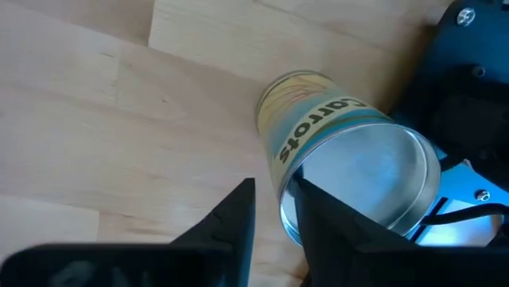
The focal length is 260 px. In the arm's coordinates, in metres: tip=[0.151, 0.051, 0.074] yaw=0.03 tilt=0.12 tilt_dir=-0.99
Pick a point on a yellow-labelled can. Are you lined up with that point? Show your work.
Yellow-labelled can: pixel (350, 159)
Spot straight below the gripper: (280, 184)
Gap right in the picture ≈ 0.034 m
Gap up in the picture ≈ 0.005 m
Picture right, in the arm's axes = (cos(yaw), sin(yaw)) = (cos(0.03), sin(0.03)) = (1.000, 0.030)
Picture up, in the arm's axes = (-sin(yaw), cos(yaw)) = (-0.030, 1.000)
Move = gap right × picture right + gap up × picture up = 0.034 × (1.000, 0.030) + 0.005 × (-0.030, 1.000) = (0.034, 0.006) m
Goal = tip + move = (0.151, 0.051) + (0.034, 0.006) = (0.185, 0.057) m
Distance to move = √(0.034² + 0.006²) = 0.035 m
Lined up (within 0.02 m)? 0.035 ≥ 0.02, so no
